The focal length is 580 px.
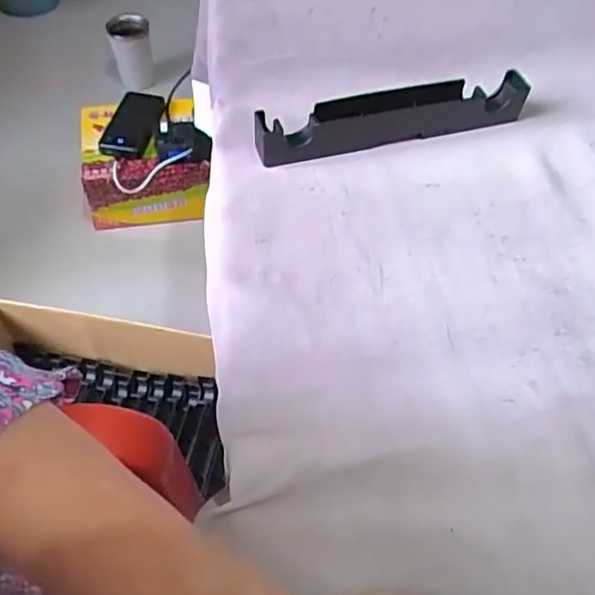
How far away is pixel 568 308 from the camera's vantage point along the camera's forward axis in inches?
13.25

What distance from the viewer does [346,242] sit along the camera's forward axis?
35.8cm

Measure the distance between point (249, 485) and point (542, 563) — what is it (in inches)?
5.10

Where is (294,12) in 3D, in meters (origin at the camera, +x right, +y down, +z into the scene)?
(-0.003, -0.254, 0.519)

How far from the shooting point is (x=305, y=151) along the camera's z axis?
0.398m

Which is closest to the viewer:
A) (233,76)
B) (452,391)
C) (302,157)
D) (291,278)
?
(452,391)

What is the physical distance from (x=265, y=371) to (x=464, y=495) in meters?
0.113

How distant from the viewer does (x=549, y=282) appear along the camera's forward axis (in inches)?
13.73

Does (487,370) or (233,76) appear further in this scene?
(233,76)

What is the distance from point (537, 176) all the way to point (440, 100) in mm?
86

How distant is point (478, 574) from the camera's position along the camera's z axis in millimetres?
243

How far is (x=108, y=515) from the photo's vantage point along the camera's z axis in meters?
0.206

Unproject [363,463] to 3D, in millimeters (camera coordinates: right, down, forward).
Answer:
(30, 75, 264)

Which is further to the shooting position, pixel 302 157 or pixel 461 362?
pixel 302 157

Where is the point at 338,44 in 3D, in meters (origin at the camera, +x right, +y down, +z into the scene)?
(0.036, -0.221, 0.510)

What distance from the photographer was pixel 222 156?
0.400 metres

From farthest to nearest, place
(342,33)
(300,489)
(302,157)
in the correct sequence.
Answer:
(342,33) → (302,157) → (300,489)

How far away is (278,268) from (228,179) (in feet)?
0.270

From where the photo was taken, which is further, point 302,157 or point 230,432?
point 302,157

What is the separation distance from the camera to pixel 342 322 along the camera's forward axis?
32.4 cm

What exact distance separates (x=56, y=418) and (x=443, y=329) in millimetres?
201

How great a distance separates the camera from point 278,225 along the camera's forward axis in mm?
367

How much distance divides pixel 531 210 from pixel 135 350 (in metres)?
0.535
